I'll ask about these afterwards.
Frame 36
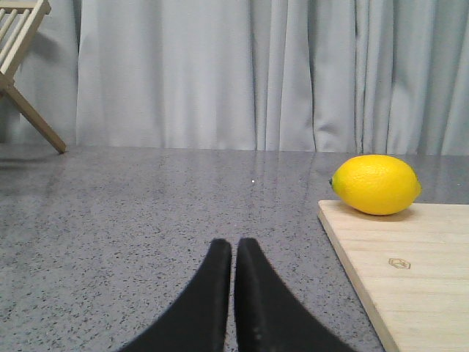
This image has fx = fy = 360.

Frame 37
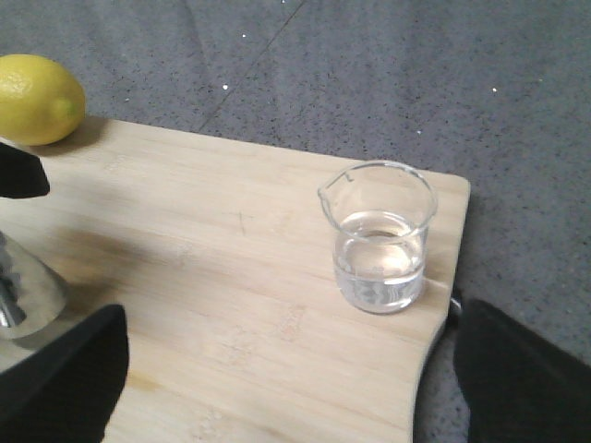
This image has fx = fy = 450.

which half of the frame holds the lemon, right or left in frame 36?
right
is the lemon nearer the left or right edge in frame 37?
left
